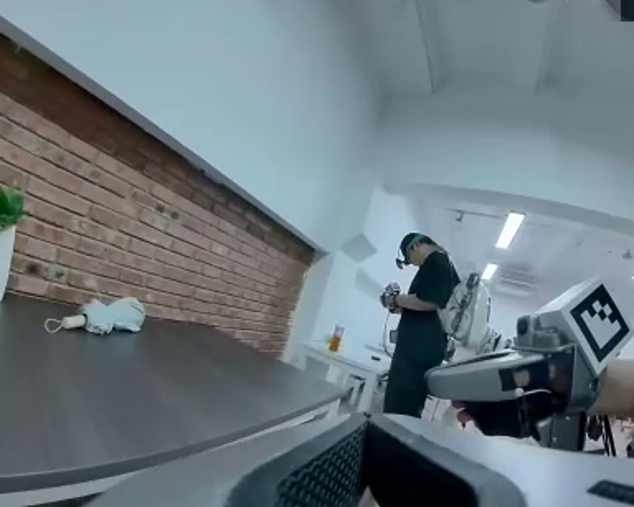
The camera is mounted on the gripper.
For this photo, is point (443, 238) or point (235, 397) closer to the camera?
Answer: point (235, 397)
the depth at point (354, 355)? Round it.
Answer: 5 ft
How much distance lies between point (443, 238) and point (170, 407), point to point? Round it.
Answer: 16 ft
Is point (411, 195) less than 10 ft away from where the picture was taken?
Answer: yes
